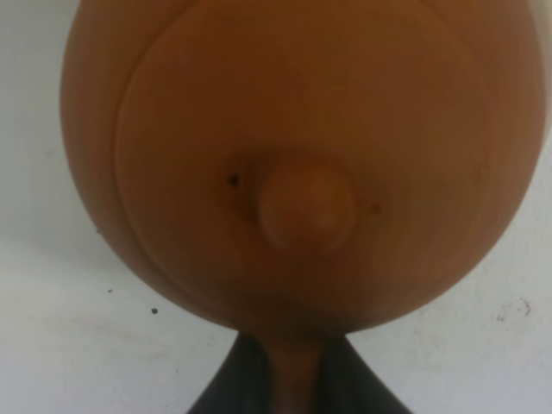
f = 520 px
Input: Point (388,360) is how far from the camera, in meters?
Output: around 0.188 m
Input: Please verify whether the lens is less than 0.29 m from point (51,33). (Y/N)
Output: Y
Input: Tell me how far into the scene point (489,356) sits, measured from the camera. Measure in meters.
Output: around 0.185 m
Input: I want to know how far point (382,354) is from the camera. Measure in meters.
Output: around 0.187 m
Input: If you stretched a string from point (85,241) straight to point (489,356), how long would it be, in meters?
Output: around 0.142 m
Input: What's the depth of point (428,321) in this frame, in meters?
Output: around 0.180 m
